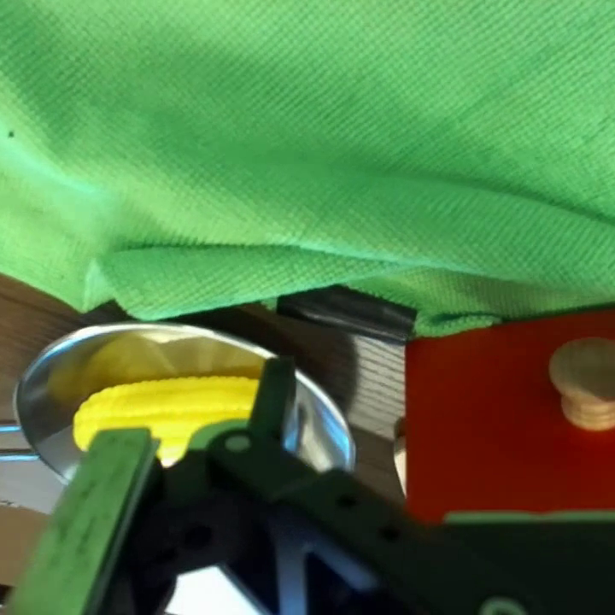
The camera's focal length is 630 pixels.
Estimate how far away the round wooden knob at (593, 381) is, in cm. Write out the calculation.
Real span ≈ 2.9 cm
Edge pixels: (593, 337), (593, 431)
Span in the image = 431 - 337 = 94 px
Distance from the camera = focal length · real span / span in the image = 630 · 2.9 / 94 = 19.4 cm
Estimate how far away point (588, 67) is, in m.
0.175
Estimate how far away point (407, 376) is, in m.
0.219
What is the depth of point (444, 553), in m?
0.080
